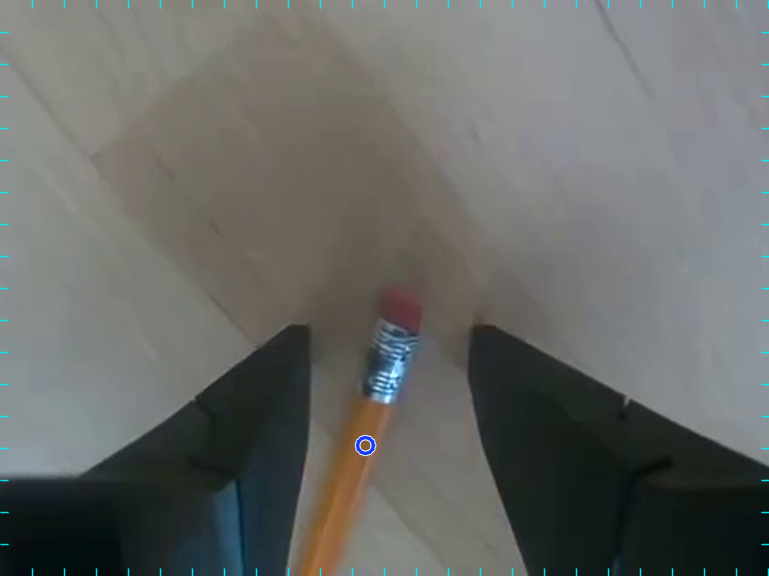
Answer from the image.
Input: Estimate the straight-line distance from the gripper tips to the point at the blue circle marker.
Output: roughly 0.021 metres
